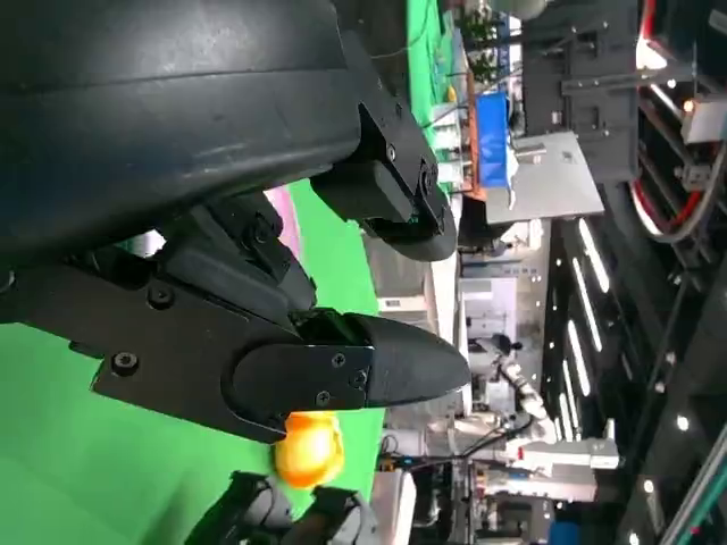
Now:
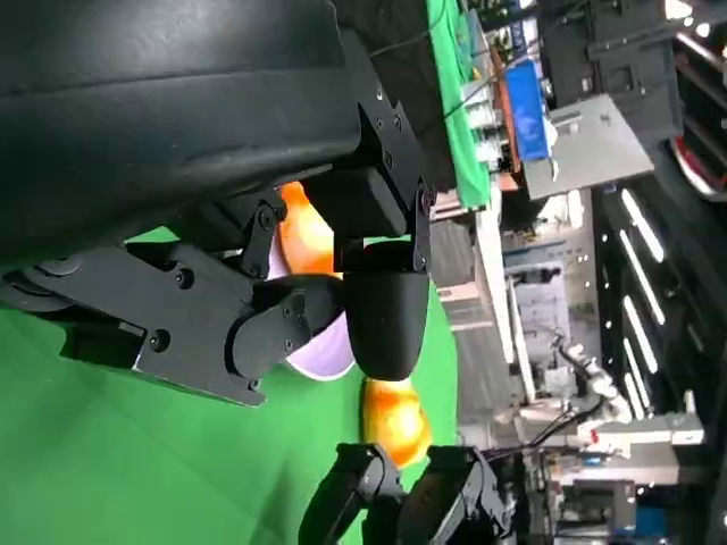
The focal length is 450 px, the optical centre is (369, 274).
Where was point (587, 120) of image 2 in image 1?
[550, 155]
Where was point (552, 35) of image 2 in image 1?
[531, 66]
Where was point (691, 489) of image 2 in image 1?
[606, 506]
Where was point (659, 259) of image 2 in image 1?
[604, 290]
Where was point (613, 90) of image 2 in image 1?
[580, 127]
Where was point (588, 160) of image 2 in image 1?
[546, 193]
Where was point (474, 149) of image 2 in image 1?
[439, 165]
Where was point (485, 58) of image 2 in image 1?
[462, 80]
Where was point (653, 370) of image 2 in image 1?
[586, 393]
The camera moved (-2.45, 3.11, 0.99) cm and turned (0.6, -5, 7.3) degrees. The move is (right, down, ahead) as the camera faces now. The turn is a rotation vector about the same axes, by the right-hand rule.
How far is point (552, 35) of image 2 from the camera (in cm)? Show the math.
In image 1: (531, 66)
Lens distortion: small
Corrected for the turn = (531, 66) rotated by (-0.6, 5, -7.3) degrees = (547, 43)
Disparity in y = 43 - 35 = 8 px, too small to triangulate
Depth by eye ≈ 221.2 cm
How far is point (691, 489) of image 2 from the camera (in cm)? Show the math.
In image 1: (606, 506)
Lens distortion: small
Corrected for the turn = (606, 506) rotated by (-0.6, 5, -7.3) degrees = (690, 488)
Disparity in x = 690 - 691 = -1 px, too small to triangulate
Depth by eye ≈ 471.3 cm
